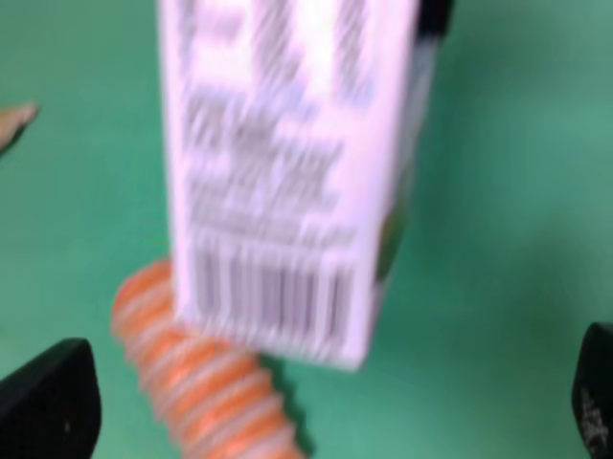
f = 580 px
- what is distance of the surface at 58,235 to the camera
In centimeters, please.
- 37.2cm, roughly.
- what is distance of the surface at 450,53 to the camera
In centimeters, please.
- 43.0cm, roughly.
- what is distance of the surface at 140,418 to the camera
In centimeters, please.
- 33.1cm, roughly.
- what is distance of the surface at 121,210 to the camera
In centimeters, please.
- 37.9cm, roughly.
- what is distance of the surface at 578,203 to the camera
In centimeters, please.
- 38.0cm, roughly.
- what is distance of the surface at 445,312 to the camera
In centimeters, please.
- 35.8cm, roughly.
